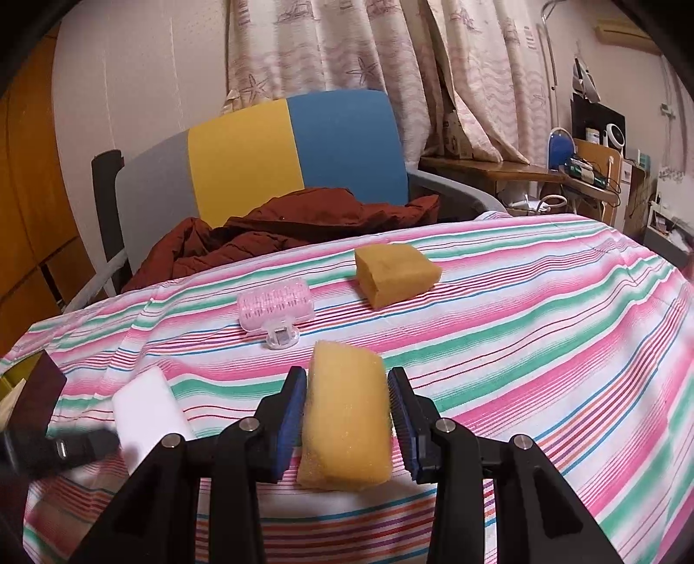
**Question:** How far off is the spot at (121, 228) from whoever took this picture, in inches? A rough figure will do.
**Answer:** 29

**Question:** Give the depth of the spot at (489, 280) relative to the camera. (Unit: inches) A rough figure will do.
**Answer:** 10

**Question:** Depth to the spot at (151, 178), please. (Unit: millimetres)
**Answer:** 710

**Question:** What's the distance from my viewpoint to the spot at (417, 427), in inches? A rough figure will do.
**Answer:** 3

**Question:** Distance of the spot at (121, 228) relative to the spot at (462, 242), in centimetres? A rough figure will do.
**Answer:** 113

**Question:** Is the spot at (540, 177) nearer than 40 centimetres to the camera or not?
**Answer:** no

